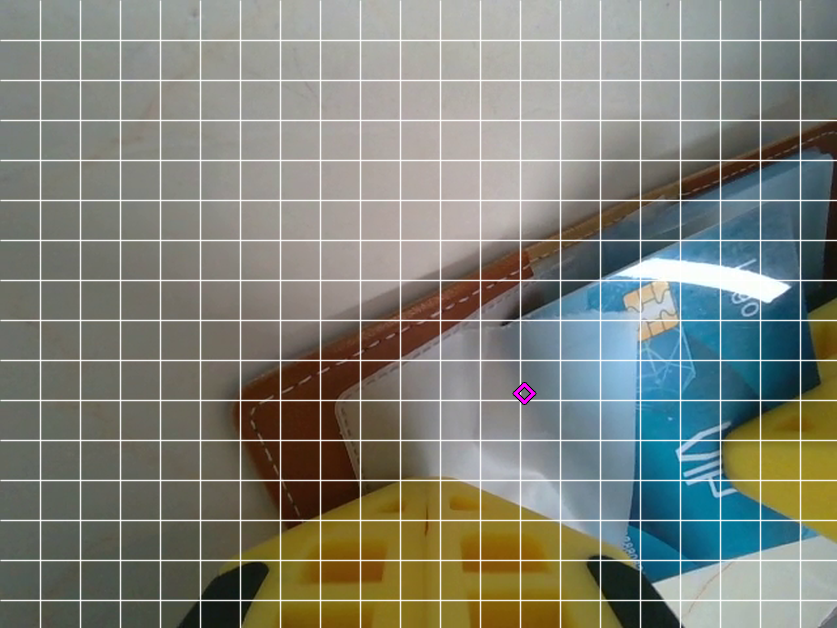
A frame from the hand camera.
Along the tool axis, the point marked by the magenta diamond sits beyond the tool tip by 1.2 centimeters.
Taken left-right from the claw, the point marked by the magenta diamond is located 1.8 centimeters to the right.
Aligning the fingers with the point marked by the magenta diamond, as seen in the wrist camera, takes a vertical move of 1.6 centimeters up.
